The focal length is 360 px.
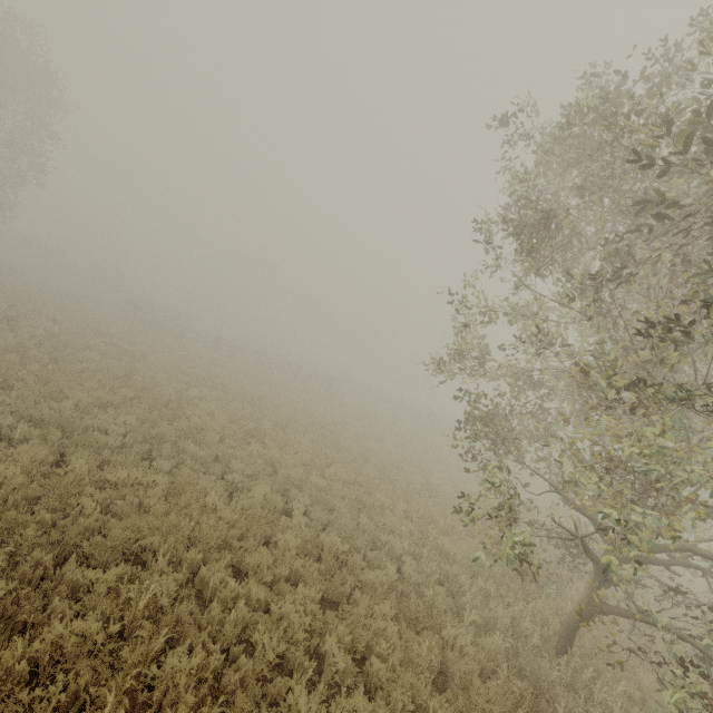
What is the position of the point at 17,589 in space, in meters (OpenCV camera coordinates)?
(-4.33, 2.98, 4.55)

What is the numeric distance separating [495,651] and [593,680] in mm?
2122

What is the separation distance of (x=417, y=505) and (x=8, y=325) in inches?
713

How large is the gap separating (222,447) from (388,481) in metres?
6.31

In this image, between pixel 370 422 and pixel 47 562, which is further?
pixel 370 422

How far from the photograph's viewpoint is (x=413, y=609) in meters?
6.43

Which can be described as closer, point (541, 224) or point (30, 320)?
point (541, 224)

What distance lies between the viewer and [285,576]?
21.7 feet

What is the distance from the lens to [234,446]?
1159 centimetres

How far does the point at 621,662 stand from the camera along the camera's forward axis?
5.02 meters

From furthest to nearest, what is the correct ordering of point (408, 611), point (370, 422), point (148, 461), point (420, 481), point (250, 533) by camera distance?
point (370, 422)
point (420, 481)
point (148, 461)
point (250, 533)
point (408, 611)

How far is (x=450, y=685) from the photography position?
543cm

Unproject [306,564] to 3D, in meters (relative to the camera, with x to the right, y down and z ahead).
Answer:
(-0.99, 4.14, 7.10)

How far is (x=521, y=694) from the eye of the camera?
224 inches

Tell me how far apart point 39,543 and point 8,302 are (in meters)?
19.0

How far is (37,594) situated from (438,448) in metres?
22.8

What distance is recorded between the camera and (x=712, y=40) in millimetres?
4418

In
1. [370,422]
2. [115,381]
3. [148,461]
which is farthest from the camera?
[370,422]

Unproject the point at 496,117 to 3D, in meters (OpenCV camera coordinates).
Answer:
(2.65, -4.54, 6.77)

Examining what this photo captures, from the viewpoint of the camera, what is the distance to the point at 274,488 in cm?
965

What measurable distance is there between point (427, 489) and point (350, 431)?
6.64 m

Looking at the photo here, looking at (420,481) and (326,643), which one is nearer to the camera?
(326,643)

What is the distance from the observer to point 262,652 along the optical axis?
468 centimetres
